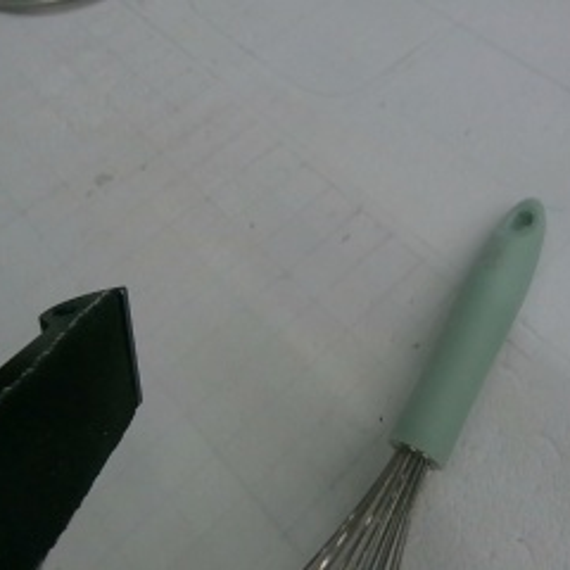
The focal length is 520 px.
**Question:** For someone behind the camera facing the same way, is the handle at (490,295) on their right-hand side?
[A] no
[B] yes
**Answer:** [B]

**Question:** Imagine showing someone this image flipped left-to-right; which object would they see farther left, the handle at (490,295) or the whisk at (364,545)?
[A] the handle
[B] the whisk
**Answer:** [A]

**Question:** Counting pixel rows from the top of the image, which of the whisk at (364,545) or the handle at (490,295) has the higher row index?
[A] the whisk
[B] the handle
**Answer:** [A]

